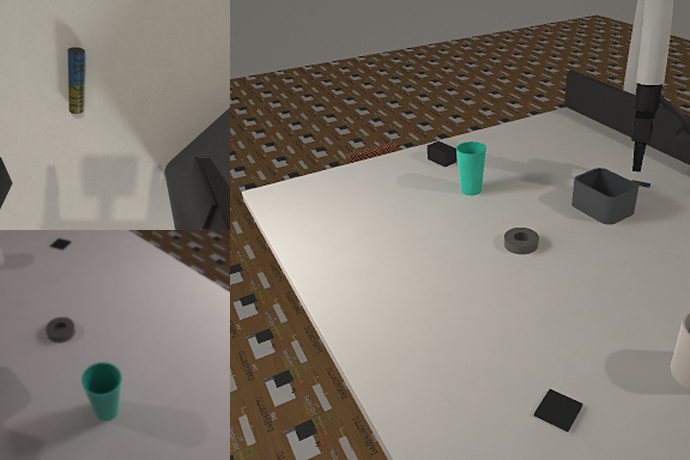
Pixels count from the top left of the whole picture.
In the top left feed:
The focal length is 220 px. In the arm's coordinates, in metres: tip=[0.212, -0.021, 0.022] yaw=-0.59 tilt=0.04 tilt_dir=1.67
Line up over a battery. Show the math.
Battery: pixel (76, 79)
Where the gripper would land: (109, 96)
Offset right in the picture: about -0.019 m
Offset up in the picture: about 0.017 m
Picture right, in the arm's axes = (cos(yaw), sin(yaw)) = (cos(-0.59), sin(-0.59)) = (0.831, -0.556)
Picture up, in the arm's axes = (-sin(yaw), cos(yaw)) = (0.556, 0.831)
Move = offset right * picture right + offset up * picture up = -0.019 * (0.831, -0.556) + 0.017 * (0.556, 0.831) = (-0.006, 0.025) m
Goal = tip + move = (0.212, -0.021) + (-0.006, 0.025) = (0.206, 0.004) m
Distance to move = sqrt((-0.006)^2 + 0.025^2) = 0.026 m
Lined up already (within 0.02 m)? 0.026 >= 0.02, so no
